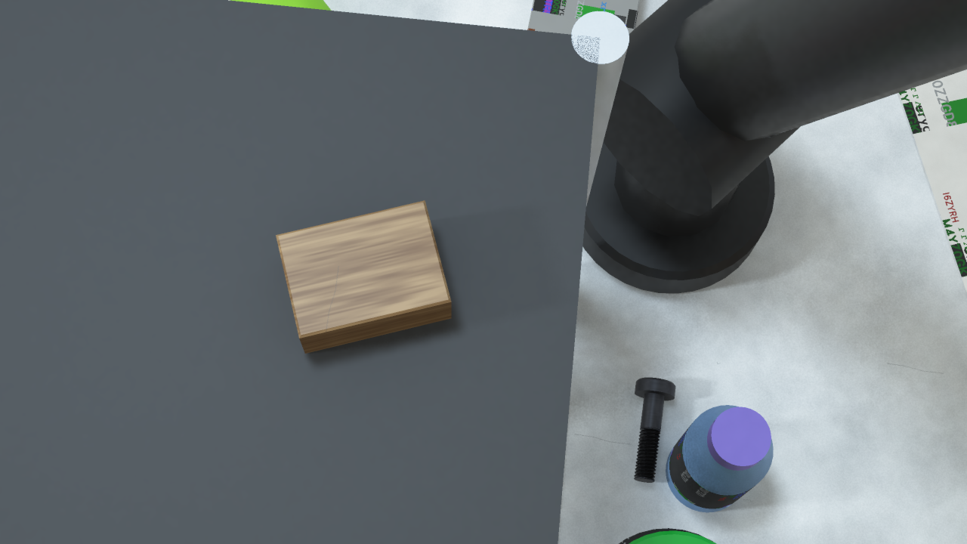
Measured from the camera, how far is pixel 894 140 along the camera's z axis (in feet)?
2.964

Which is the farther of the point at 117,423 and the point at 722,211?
the point at 722,211

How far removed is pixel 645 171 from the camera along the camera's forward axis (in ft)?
2.419

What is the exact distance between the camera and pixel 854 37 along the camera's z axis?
0.529 meters

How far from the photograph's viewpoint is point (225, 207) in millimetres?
533

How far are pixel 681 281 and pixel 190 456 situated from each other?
40.4cm

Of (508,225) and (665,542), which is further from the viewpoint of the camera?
(665,542)

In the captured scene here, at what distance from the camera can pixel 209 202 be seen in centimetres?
53.3

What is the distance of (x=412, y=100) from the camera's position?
54.6 centimetres

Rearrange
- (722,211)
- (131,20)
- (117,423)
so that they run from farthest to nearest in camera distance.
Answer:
1. (722,211)
2. (131,20)
3. (117,423)

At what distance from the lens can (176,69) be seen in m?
0.548

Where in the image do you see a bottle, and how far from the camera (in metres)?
(719, 458), 0.739 metres

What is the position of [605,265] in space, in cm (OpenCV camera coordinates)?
(7.1, -0.4, 86.3)

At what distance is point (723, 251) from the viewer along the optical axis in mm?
843

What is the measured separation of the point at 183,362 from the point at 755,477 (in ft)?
1.158

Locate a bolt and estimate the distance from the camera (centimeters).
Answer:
(650, 423), 83.1 centimeters

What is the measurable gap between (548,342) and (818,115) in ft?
0.584

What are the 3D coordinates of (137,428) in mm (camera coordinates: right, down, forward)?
(-119, 54, 508)

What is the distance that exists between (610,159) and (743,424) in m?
0.192
